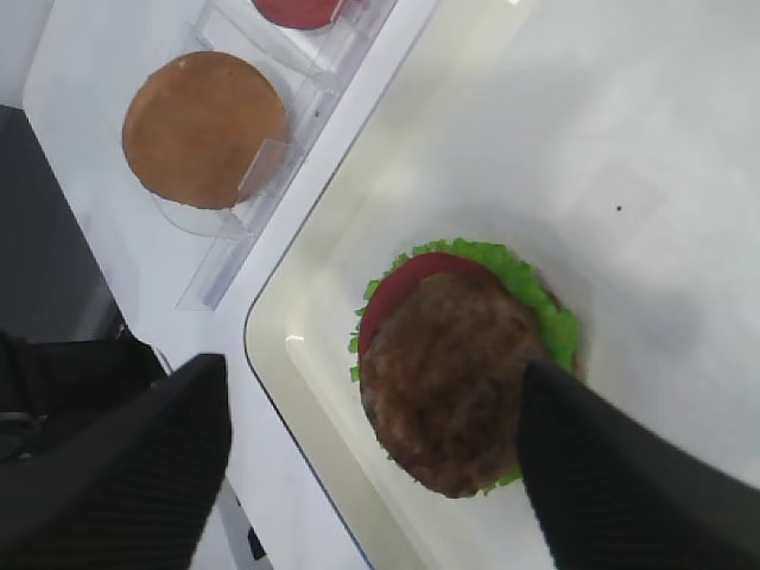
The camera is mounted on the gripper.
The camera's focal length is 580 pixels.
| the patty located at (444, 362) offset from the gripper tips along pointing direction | 0.108 meters. |
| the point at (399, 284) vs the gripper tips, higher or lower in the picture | Higher. |
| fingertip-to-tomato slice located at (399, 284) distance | 0.158 meters. |
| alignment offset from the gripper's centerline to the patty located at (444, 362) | 0.027 meters right and 0.059 meters down. |
